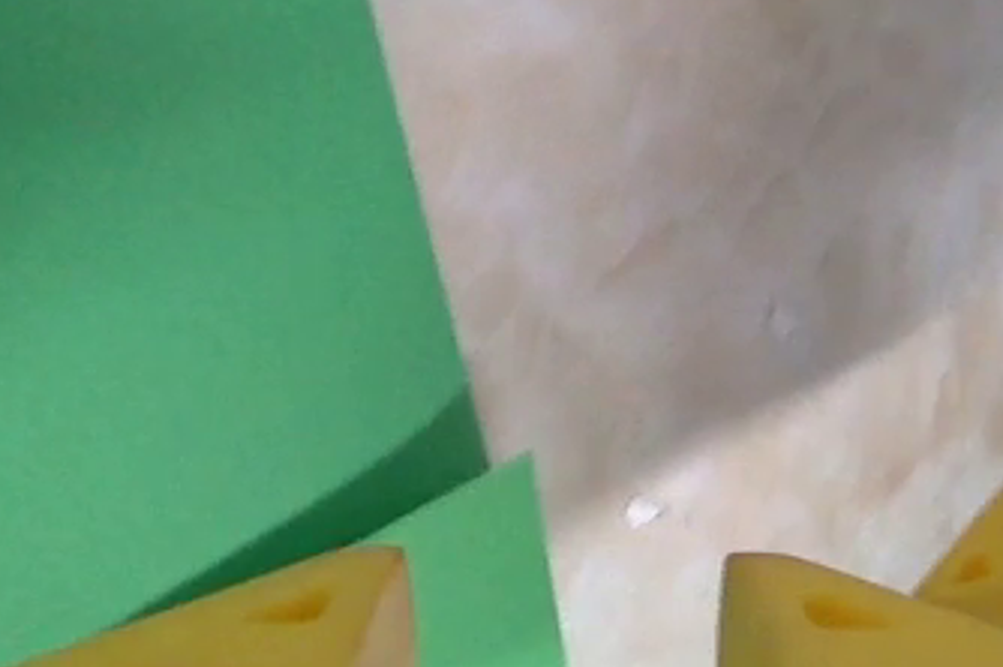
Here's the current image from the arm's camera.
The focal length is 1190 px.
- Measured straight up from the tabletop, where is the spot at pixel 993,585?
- around 6.0 centimeters
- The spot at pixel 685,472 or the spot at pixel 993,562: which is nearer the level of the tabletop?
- the spot at pixel 685,472
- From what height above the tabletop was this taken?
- around 13.2 centimeters
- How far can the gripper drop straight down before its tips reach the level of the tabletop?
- around 6.9 centimeters
